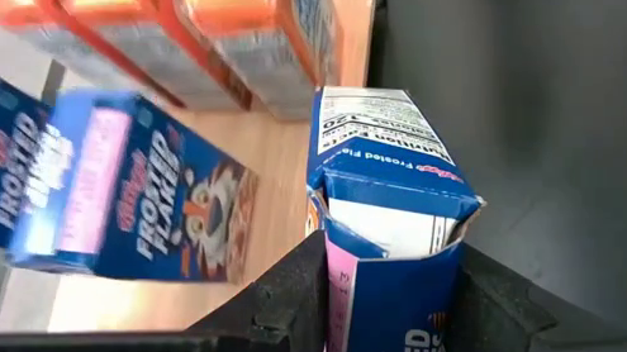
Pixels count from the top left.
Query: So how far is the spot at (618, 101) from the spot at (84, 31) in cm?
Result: about 33.5 centimeters
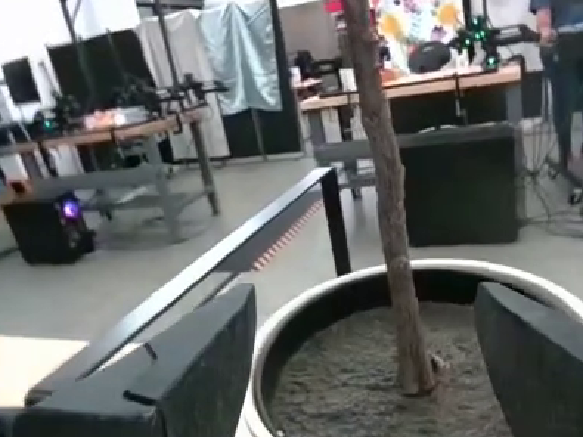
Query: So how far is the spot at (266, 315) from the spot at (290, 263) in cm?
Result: about 52.7 centimeters
